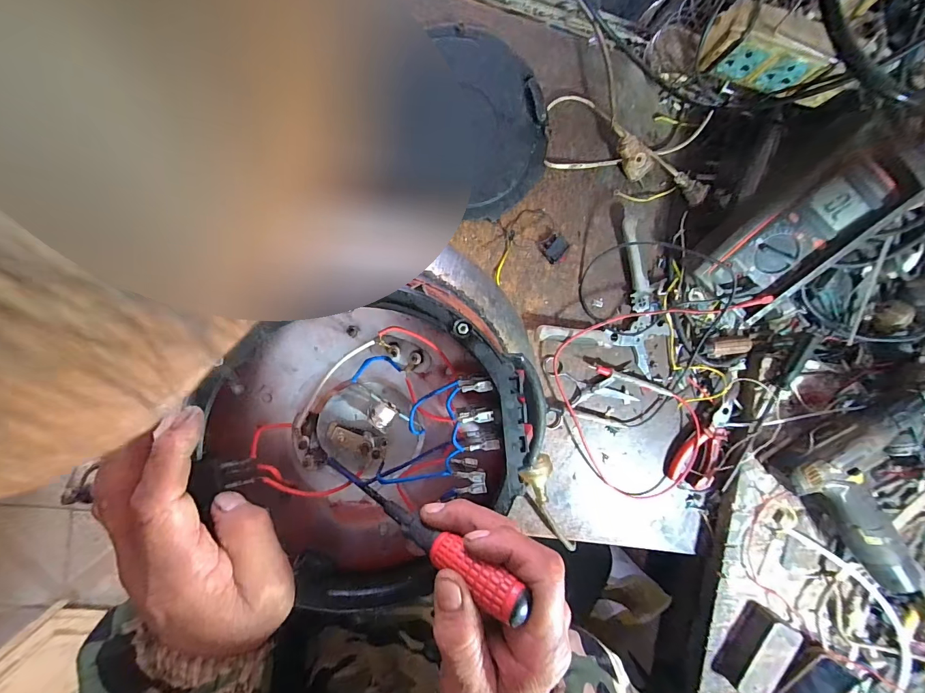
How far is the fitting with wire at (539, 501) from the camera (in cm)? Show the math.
Opposite edges: (540, 453), (568, 551)
Physical span across the line of sight ~ 12.6 cm
Apparent span = sqrt((568 - 540)**2 + (551 - 453)**2) = 102 px
Focal length ~ 390 px
Distance from the camera = focal length * physical span / apparent span = 390 * 12.6 / 102 = 48.2 cm
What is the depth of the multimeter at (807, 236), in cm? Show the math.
Opposite edges: (715, 289), (886, 171)
Physical span across the line of sight ~ 22.5 cm
Apparent span = sqrt((886 - 715)**2 + (289 - 171)**2) = 208 px
Distance from the camera = focal length * physical span / apparent span = 390 * 22.5 / 208 = 42.2 cm
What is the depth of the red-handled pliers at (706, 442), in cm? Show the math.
Opposite edges: (736, 381), (698, 490)
Physical span across the line of sight ~ 14.6 cm
Apparent span = sqrt((736 - 698)**2 + (490 - 381)**2) = 115 px
Distance from the camera = focal length * physical span / apparent span = 390 * 14.6 / 115 = 49.5 cm
